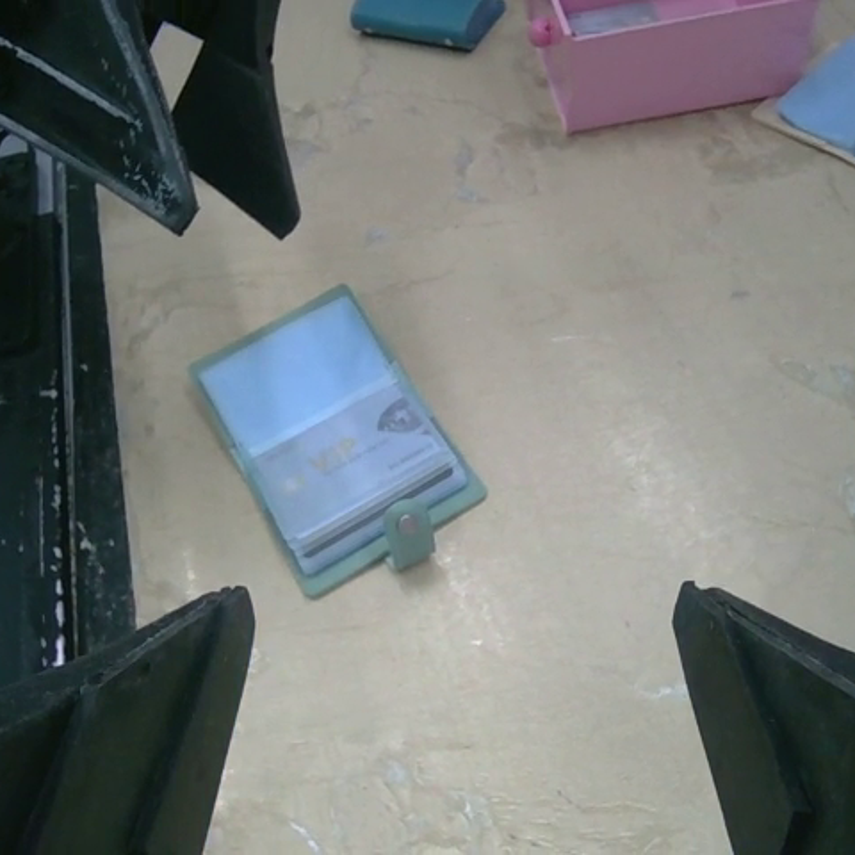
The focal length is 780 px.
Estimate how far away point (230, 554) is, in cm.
39.9
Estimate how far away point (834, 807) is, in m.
0.09
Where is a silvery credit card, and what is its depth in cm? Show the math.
Pixel: (374, 458)
Edge pixels: (275, 519), (433, 429)
Apparent size = √((433 − 275)² + (519 − 429)²) = 182 px
True size ≈ 9.3 cm
Distance from the camera = focal length × true size / apparent size = 780 × 9.3 / 182 = 39.9 cm
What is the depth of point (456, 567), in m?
0.38
